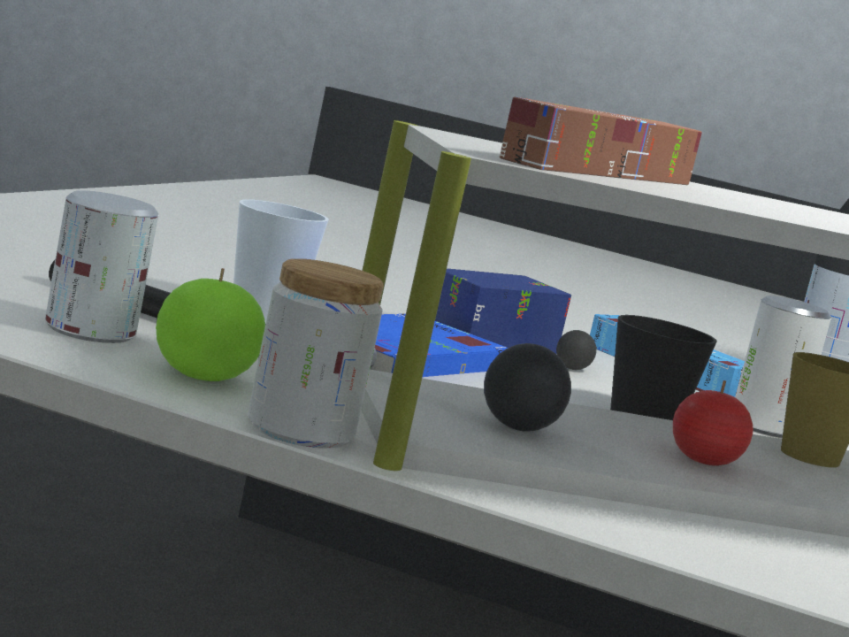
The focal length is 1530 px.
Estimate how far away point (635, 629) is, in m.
2.59
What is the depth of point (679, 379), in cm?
132.9
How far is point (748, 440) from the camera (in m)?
1.17
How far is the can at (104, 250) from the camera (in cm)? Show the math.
Physical span ≈ 11.8 cm
Endpoints: (88, 339), (114, 195)
Apparent span = √((114 - 88)² + (339 - 195)²) = 146 px
Depth = focal length · physical span / apparent span = 1530 · 11.8 / 146 = 123.7 cm
